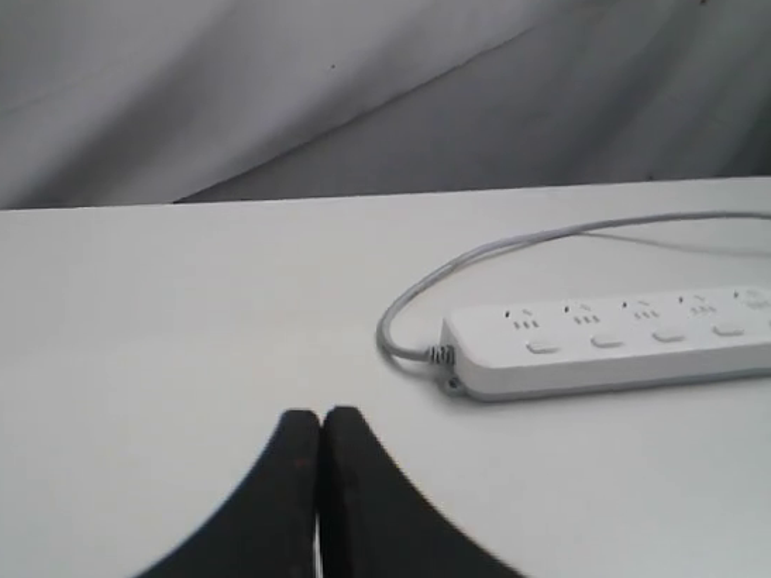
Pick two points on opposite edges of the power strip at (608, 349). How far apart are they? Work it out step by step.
Real size ≈ 5.8 cm
Edge pixels: (605, 300), (612, 388)
Apparent size = √((612 - 605)² + (388 - 300)²) = 88 px
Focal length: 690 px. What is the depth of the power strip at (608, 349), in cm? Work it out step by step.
Distance = focal length × real size / apparent size = 690 × 5.8 / 88 = 45.5 cm
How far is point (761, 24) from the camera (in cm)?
100.1
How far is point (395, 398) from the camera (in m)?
0.431
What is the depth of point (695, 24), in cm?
98.3
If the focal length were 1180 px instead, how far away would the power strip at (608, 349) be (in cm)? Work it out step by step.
Distance = focal length × real size / apparent size = 1180 × 5.8 / 88 = 77.8 cm
